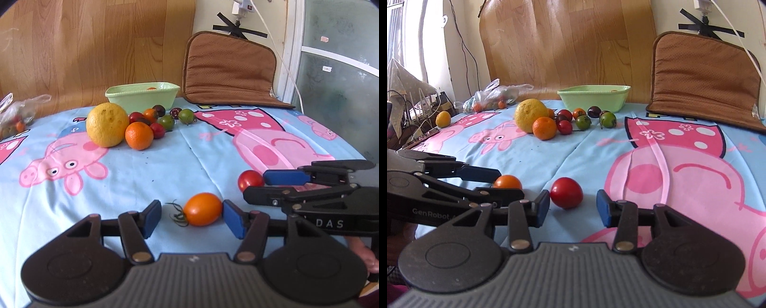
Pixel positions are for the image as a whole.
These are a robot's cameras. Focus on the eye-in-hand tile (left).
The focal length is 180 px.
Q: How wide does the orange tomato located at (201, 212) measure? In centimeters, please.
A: 3.3
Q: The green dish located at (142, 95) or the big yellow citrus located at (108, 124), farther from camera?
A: green dish
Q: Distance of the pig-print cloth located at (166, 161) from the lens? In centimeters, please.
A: 22.1
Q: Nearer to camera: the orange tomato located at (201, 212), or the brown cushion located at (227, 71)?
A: orange tomato
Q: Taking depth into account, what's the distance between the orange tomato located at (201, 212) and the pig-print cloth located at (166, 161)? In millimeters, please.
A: 101
